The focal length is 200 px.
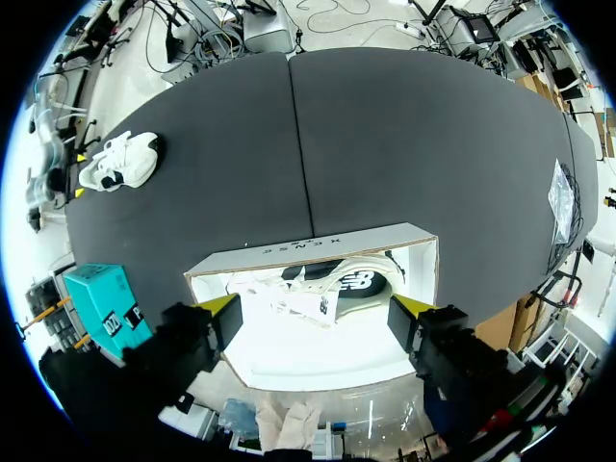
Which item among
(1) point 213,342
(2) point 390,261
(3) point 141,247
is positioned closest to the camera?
(1) point 213,342

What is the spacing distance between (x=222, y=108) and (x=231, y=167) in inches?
4.88

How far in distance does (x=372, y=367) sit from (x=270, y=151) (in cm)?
47.0

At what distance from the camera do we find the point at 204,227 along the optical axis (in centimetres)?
35.6

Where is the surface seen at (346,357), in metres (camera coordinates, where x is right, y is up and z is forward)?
(0.075, -0.282, 0.367)

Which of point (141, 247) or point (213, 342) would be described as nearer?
point (213, 342)

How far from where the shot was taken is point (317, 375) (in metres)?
0.350

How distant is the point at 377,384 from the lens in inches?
12.74

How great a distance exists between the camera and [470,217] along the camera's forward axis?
328 mm

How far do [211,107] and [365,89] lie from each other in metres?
0.292

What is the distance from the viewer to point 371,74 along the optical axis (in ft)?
0.940

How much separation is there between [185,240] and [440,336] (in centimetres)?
43.8

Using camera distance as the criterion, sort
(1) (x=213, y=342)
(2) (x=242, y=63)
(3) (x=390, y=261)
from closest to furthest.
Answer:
1. (1) (x=213, y=342)
2. (3) (x=390, y=261)
3. (2) (x=242, y=63)

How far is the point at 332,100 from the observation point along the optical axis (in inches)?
11.88

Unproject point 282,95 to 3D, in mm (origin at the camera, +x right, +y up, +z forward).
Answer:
(-53, 232, 303)

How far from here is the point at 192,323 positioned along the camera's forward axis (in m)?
0.063

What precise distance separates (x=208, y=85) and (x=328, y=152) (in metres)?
0.292

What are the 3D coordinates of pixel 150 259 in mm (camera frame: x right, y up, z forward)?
(-400, -81, 379)

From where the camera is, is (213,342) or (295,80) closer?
(213,342)

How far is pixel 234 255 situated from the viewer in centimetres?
32.4

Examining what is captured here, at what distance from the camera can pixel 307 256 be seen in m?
0.267

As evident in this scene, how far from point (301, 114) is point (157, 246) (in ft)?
1.389

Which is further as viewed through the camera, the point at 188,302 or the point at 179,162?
the point at 188,302
